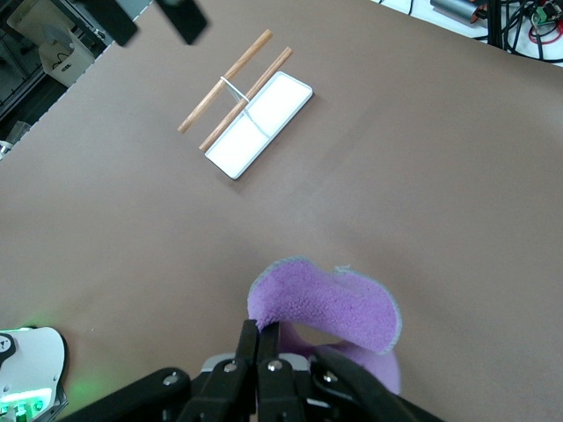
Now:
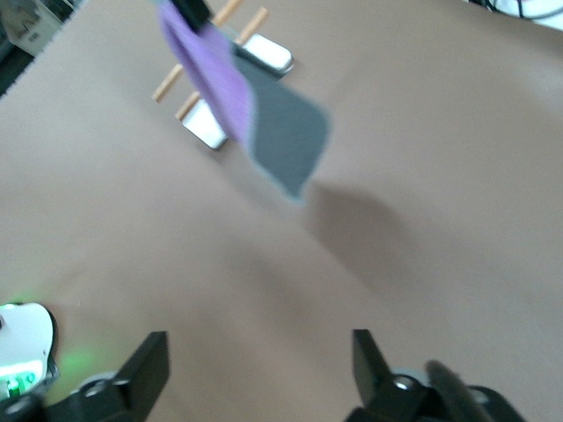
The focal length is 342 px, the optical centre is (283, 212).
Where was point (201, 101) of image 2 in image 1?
[225, 134]
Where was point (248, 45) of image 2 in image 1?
[271, 81]
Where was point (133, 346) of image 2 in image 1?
[143, 377]
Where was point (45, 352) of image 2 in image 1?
[55, 379]
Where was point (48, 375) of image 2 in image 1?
[56, 403]
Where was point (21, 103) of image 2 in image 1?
[51, 130]
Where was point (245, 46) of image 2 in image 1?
[269, 82]
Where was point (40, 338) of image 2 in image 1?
[51, 363]
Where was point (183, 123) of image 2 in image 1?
[206, 154]
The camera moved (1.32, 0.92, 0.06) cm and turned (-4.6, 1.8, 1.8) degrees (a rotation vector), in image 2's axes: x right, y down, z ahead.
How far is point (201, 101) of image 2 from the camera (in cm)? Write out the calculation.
In image 1: (225, 134)
Lens distortion: small
Without the rotation = (225, 134) rotated by (4.6, -1.8, -1.8) degrees = (210, 106)
Shift in x = 210 - 201 = 9 px, too small to triangulate
Estimated depth ≈ 69.7 cm
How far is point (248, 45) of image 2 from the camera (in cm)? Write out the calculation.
In image 1: (271, 81)
Lens distortion: small
Without the rotation = (271, 81) rotated by (4.6, -1.8, -1.8) degrees = (255, 49)
Shift in x = 255 - 248 = 7 px, too small to triangulate
Estimated depth ≈ 69.6 cm
